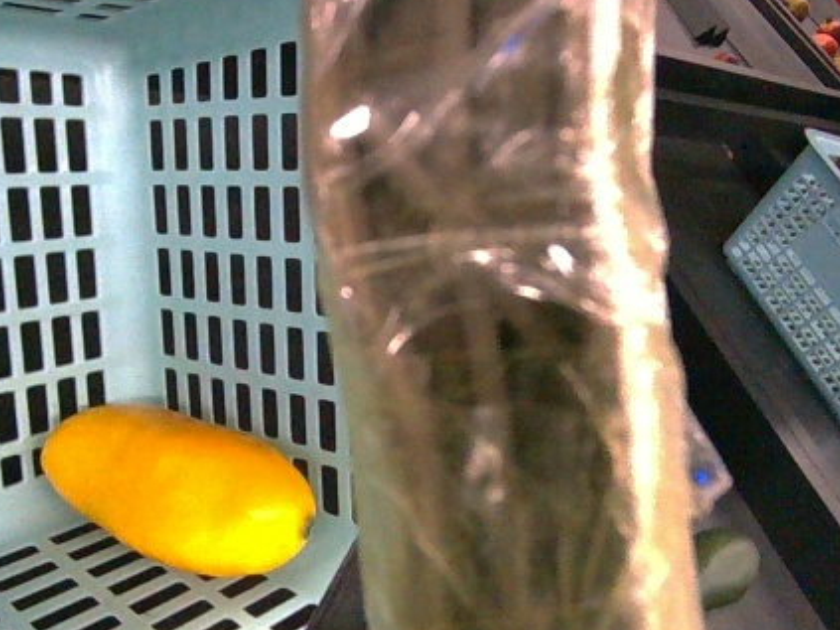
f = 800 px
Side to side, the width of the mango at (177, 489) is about 5.3 cm.
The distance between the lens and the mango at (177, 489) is 28.4 cm.
